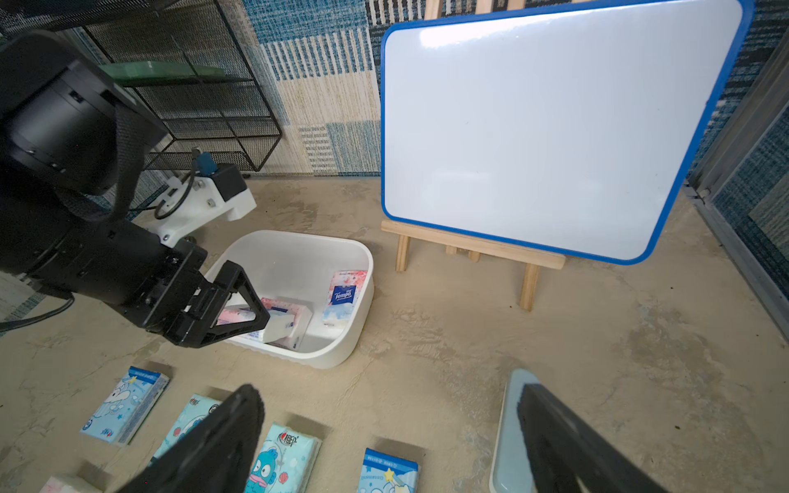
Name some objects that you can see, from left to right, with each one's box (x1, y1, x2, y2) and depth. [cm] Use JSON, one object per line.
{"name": "blue tissue pack", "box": [81, 366, 169, 445], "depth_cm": 32.6}
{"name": "black mesh shelf", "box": [84, 0, 281, 172], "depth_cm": 62.2}
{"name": "blue tissue pack", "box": [151, 394, 221, 463], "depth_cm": 32.2}
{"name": "white plastic bin", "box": [205, 230, 374, 369], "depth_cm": 47.0}
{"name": "blue tissue pack", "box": [245, 423, 322, 493], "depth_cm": 27.1}
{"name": "pink tissue pack", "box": [322, 270, 367, 325], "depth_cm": 39.4}
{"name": "whiteboard", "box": [381, 0, 753, 265], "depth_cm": 26.4}
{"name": "wooden easel", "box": [381, 0, 566, 311], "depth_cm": 30.9}

